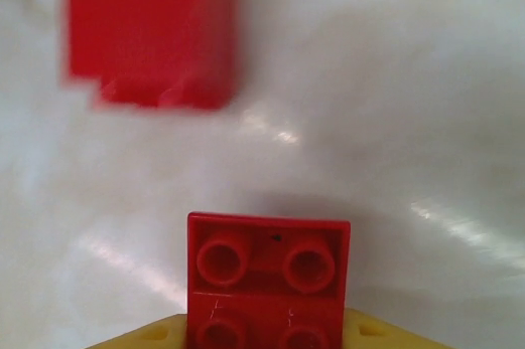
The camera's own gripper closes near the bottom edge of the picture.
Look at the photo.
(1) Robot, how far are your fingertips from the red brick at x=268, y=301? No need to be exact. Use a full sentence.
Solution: The straight-line distance between the gripper tips and the red brick at x=268, y=301 is 2 cm.
